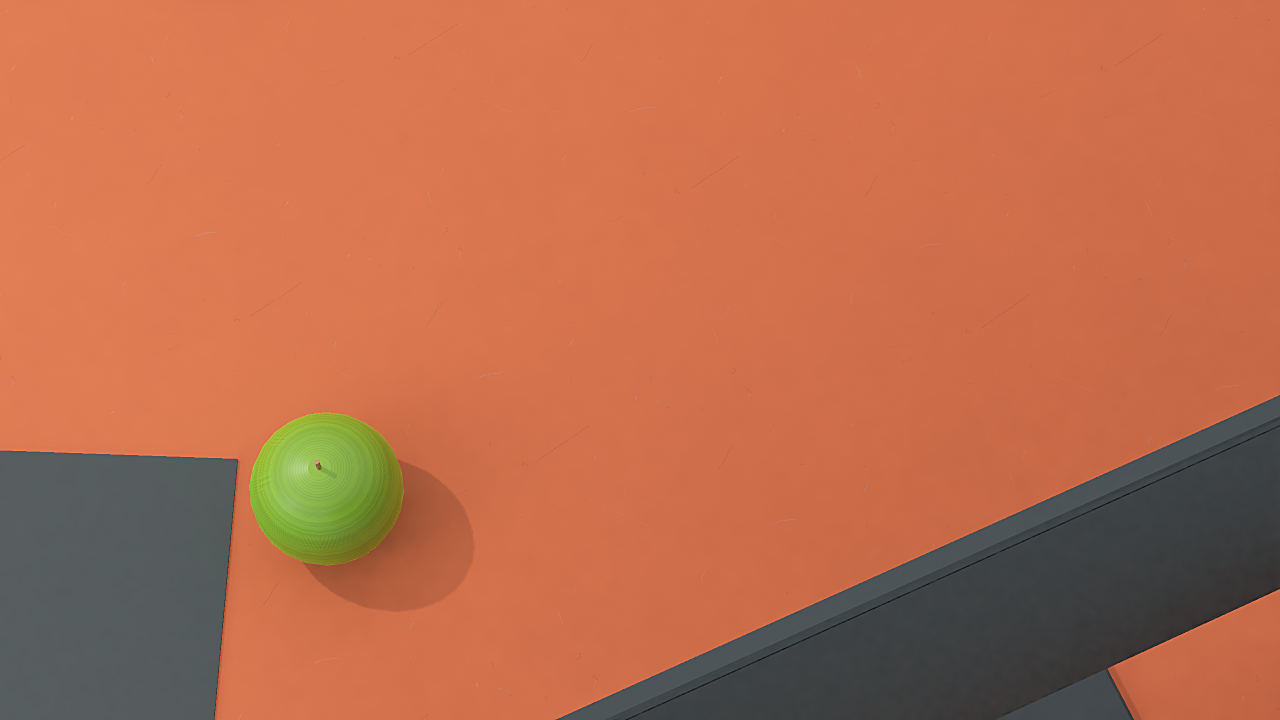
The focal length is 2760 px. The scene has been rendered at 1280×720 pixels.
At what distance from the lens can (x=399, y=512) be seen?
1.404 meters

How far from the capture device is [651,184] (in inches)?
59.06

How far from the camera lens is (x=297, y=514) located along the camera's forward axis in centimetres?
137.0

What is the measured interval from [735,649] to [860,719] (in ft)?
0.703

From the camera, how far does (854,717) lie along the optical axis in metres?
1.115

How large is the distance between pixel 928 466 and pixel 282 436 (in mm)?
336

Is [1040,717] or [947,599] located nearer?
[947,599]

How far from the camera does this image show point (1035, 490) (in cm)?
144.2

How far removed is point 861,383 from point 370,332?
10.32 inches

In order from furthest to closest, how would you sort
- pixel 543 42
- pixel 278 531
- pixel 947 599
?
pixel 543 42
pixel 278 531
pixel 947 599

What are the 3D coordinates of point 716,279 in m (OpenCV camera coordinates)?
(0.041, -0.043, 1.481)

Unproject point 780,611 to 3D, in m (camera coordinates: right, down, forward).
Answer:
(0.072, 0.129, 1.420)

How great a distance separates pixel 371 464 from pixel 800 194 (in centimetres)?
28.8

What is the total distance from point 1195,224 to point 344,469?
18.88 inches

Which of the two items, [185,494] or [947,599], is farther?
[185,494]

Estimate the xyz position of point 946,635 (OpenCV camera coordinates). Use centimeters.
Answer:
(11.5, 10.4, 104.2)

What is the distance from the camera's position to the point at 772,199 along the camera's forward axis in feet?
4.912

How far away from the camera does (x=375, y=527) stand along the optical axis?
4.538 feet

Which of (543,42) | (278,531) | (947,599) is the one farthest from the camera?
(543,42)

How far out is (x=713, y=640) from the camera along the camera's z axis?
4.641 feet

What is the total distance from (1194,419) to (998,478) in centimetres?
10.9

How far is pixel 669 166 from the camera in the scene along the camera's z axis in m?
1.504

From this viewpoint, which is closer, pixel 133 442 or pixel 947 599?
pixel 947 599
